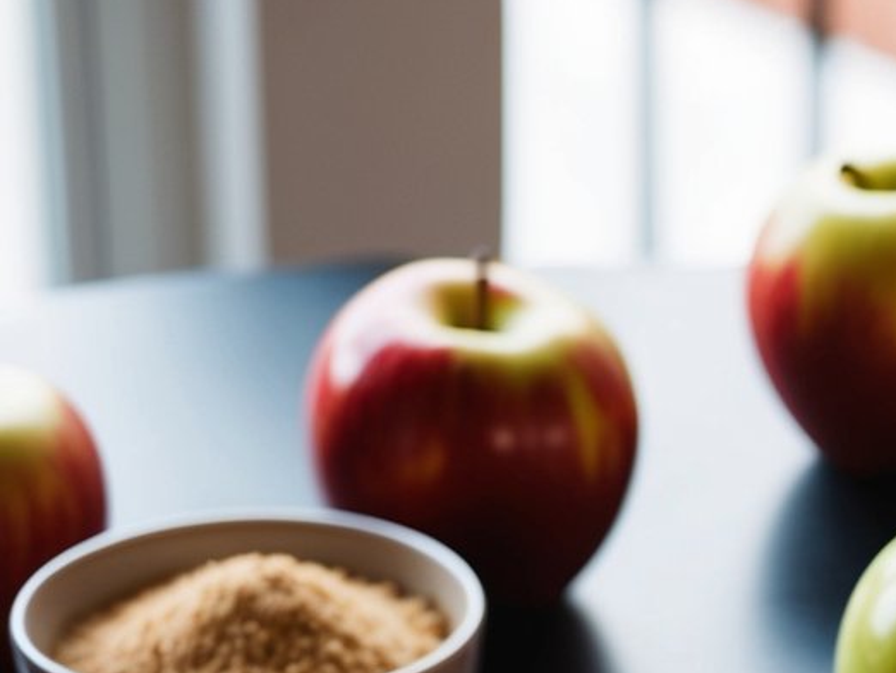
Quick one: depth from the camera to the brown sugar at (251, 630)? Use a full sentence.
The brown sugar at (251, 630) appears at a camera distance of 79.9 centimeters.
